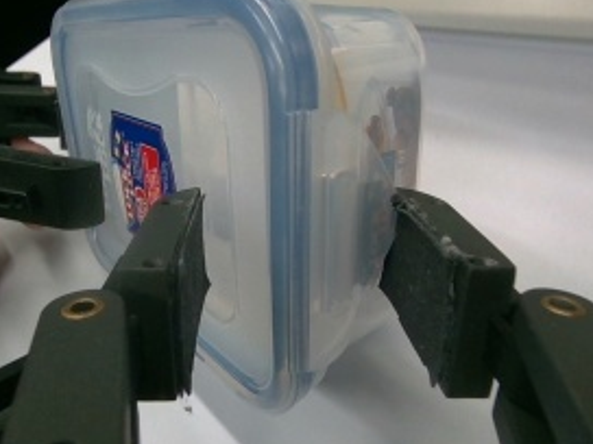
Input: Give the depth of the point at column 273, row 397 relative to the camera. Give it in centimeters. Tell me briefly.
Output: I'd say 10.1 cm.
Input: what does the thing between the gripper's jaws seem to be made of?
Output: it looks like it's made of clear plastic with blue trim around the edge.
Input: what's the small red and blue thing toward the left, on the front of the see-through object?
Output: a label or sticker
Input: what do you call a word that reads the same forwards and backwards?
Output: it's called a palindrome, like "level".
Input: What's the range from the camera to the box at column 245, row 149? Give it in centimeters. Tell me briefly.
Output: Its depth is about 9.0 cm.
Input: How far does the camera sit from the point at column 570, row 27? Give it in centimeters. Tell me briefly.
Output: 18.9 cm, roughly.
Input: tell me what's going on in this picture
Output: a clear food-storage style container with blue edging sits on a white surface, between the dark jaws of a gripper. there are some hard-to-make-out things inside it. another dark gripper-like part pokes in from the left.
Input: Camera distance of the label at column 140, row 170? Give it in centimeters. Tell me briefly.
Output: 14.3 cm from the camera.
